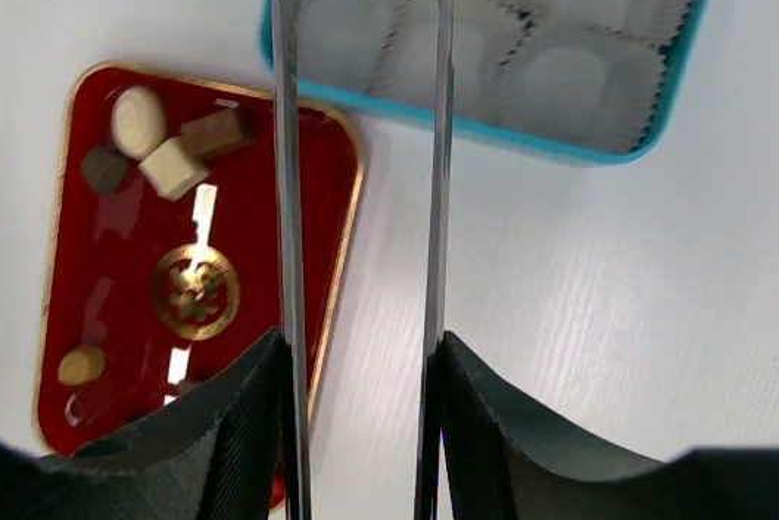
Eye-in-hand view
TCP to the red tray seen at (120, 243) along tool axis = 14.9 cm
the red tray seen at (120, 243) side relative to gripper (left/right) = left
